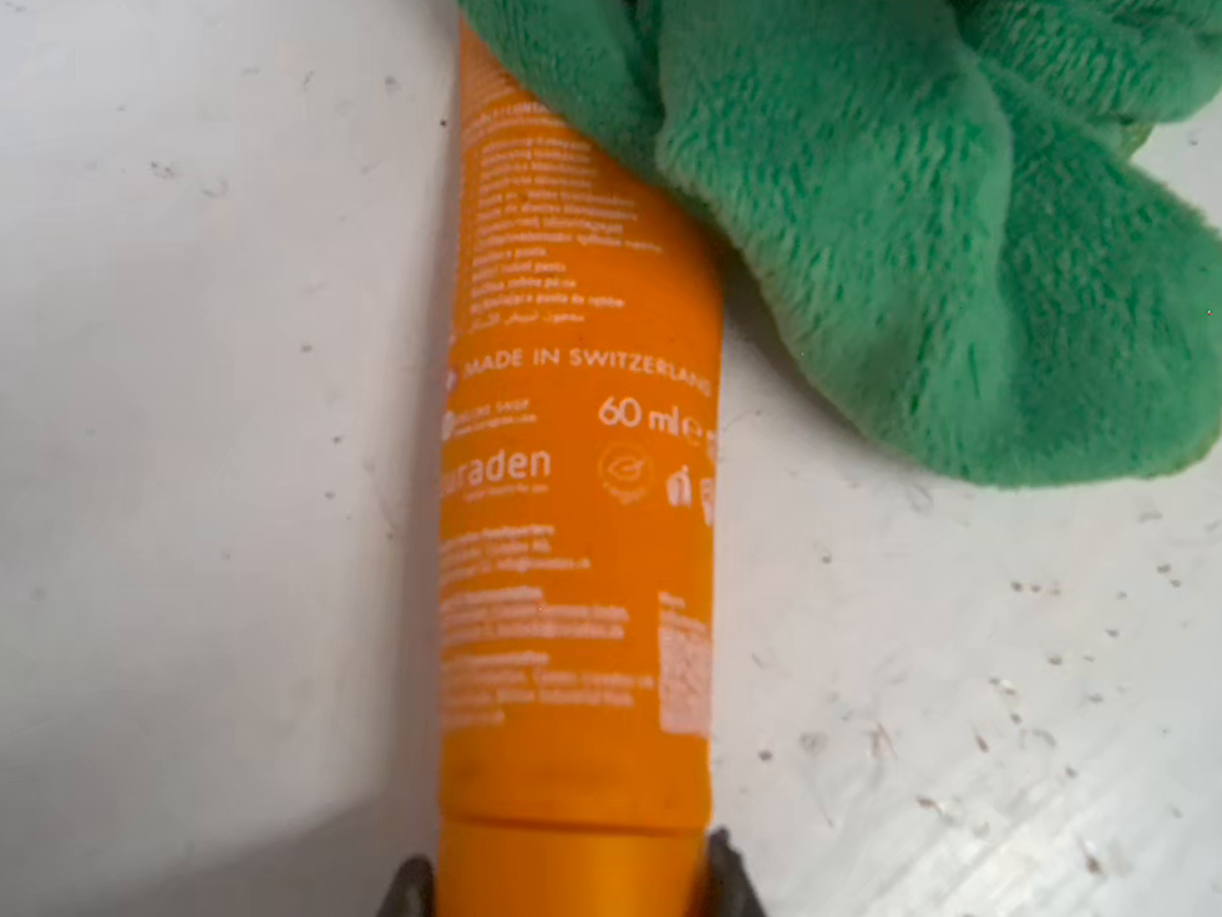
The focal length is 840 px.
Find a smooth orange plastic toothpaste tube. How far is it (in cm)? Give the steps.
Location: (583, 364)
Edges: (438, 579), (711, 583)
Apparent size = √((711 − 438)² + (583 − 579)²) = 273 px
Real size ≈ 3.1 cm
Depth = focal length × real size ÷ apparent size = 840 × 3.1 ÷ 273 = 9.5 cm
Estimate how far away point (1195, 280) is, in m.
0.10
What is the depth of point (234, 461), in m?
0.11
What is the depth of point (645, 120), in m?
0.10
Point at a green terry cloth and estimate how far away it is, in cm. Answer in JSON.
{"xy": [898, 131], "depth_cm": 9.2}
